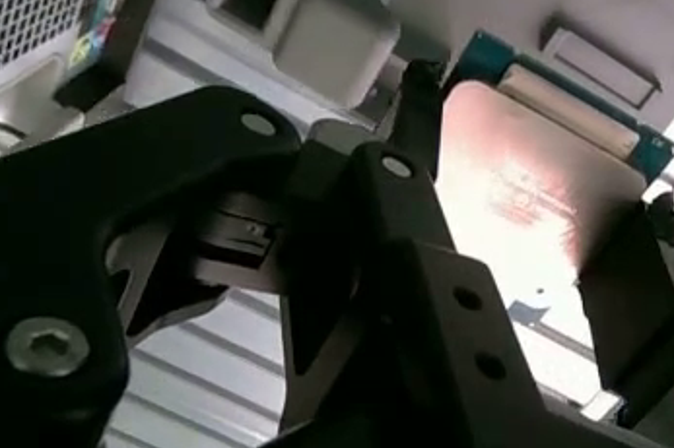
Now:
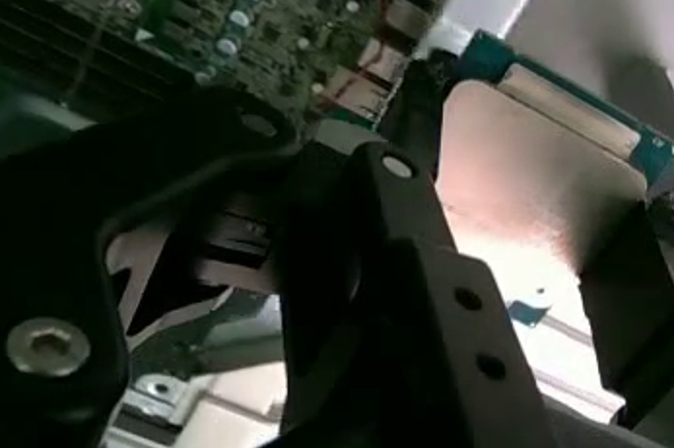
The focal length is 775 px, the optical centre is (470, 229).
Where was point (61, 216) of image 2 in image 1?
on the gripper
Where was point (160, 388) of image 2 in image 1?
out of view
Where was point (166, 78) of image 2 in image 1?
out of view
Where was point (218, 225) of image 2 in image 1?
on the gripper
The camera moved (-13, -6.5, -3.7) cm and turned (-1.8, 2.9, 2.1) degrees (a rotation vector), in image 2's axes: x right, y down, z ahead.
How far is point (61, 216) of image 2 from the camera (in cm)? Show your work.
In image 1: it moves with the camera, so can't triangulate
Depth: about 7.7 cm
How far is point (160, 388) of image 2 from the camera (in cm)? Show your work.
In image 1: out of view, so can't triangulate
Depth: about 26.1 cm
